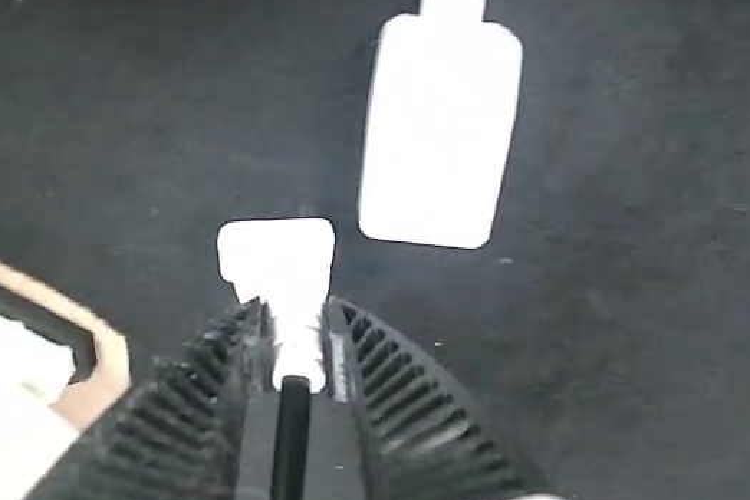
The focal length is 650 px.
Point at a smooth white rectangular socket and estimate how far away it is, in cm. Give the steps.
Pixel: (440, 137)
Edges: (370, 106), (514, 125)
Size in pixels = √((514 − 370)² + (125 − 106)²) = 145 px
True size ≈ 3.1 cm
Distance = focal length × true size / size in pixels = 650 × 3.1 / 145 = 13.9 cm
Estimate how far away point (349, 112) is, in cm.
15.8
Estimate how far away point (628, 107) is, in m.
0.156
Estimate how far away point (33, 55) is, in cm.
15.3
